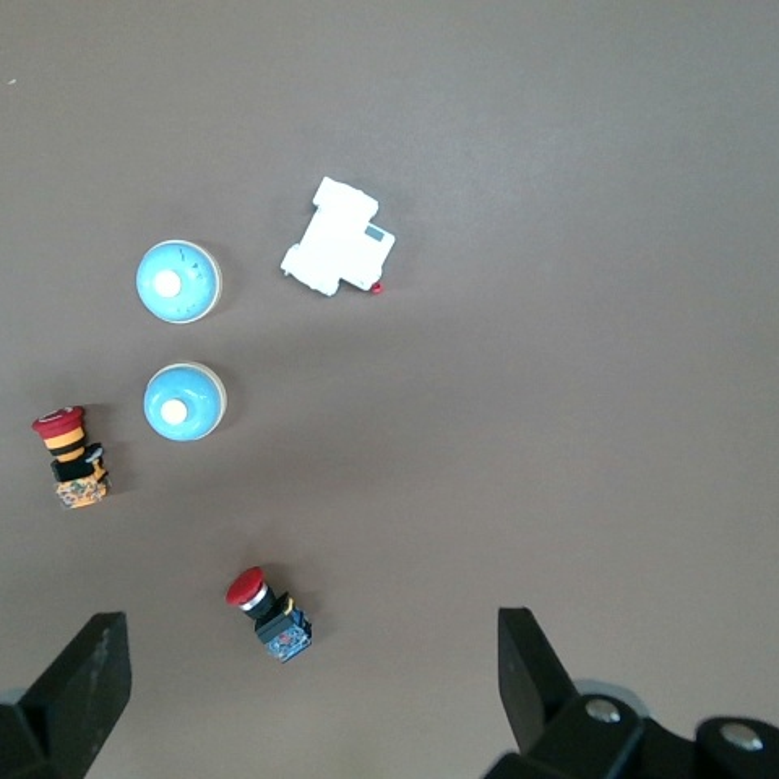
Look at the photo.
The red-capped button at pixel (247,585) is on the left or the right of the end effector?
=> left
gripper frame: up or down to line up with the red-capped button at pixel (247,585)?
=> down
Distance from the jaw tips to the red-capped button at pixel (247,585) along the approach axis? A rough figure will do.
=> 14 inches
